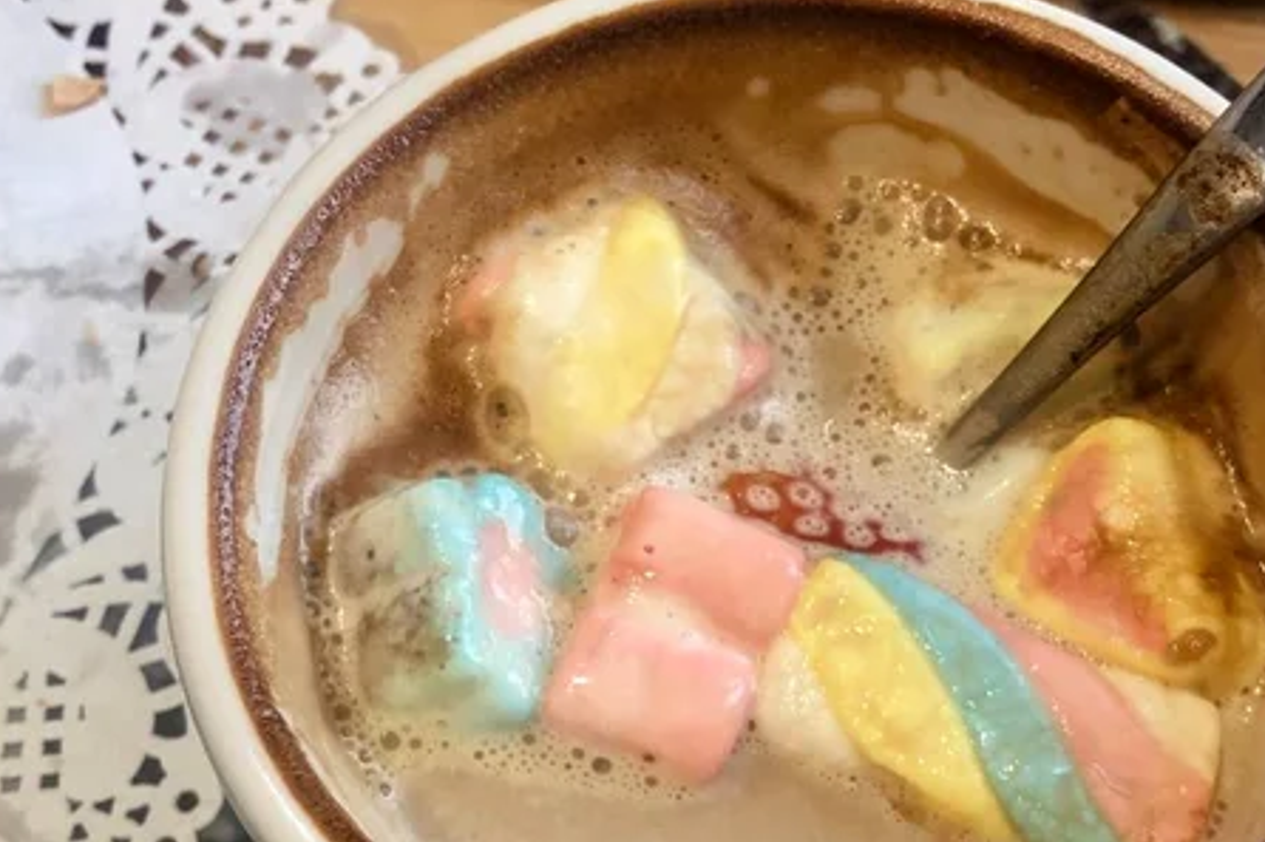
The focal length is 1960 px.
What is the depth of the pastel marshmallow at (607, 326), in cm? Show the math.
Edges: (486, 443), (720, 279)
Physical size ≈ 2.7 cm
Size in the image = √((720 − 486)² + (443 − 279)²) = 286 px
Depth = focal length × physical size ÷ size in the image = 1960 × 2.7 ÷ 286 = 18.5 cm
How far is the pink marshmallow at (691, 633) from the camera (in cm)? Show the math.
Edges: (719, 506), (621, 752)
Physical size ≈ 2.3 cm
Size in the image = √((719 − 621)² + (752 − 506)²) = 265 px
Depth = focal length × physical size ÷ size in the image = 1960 × 2.3 ÷ 265 = 17.0 cm
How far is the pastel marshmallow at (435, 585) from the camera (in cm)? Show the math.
Edges: (474, 471), (474, 729)
Physical size ≈ 2.2 cm
Size in the image = 729 − 471 = 258 px
Depth = focal length × physical size ÷ size in the image = 1960 × 2.2 ÷ 258 = 16.7 cm
